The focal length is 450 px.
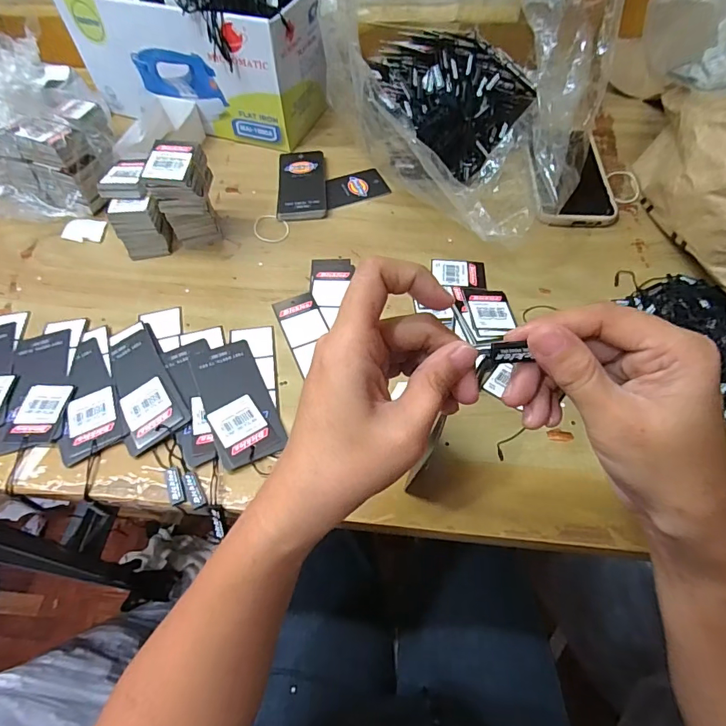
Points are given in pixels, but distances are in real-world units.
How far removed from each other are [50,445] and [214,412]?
121mm

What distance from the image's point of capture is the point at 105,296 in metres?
0.422

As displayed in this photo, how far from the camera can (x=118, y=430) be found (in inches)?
13.24

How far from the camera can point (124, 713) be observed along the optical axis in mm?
213

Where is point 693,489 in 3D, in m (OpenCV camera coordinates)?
(0.126, 0.048, 0.171)

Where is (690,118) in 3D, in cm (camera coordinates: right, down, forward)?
(27.1, -20.2, 37.1)

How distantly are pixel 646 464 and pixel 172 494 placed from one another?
0.923ft

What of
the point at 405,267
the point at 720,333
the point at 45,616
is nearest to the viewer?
the point at 405,267

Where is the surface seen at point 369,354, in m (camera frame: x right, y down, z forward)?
(0.002, -0.003, 0.174)

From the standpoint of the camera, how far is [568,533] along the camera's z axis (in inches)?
11.62

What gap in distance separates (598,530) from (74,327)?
442 millimetres

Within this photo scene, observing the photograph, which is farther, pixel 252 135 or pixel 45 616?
pixel 45 616

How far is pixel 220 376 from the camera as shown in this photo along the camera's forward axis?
0.363 meters

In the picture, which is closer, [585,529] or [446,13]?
[585,529]

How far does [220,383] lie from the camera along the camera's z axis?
0.358 metres

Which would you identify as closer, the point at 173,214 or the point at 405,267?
the point at 405,267

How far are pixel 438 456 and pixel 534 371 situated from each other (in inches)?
5.60

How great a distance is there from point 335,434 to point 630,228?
43.0cm

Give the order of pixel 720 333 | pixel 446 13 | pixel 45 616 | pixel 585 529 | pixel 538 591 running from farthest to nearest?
pixel 45 616, pixel 538 591, pixel 446 13, pixel 720 333, pixel 585 529

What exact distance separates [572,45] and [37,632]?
145.6 centimetres

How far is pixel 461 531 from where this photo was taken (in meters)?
0.297

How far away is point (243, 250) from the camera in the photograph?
1.481 ft

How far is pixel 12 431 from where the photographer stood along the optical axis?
33.5 cm
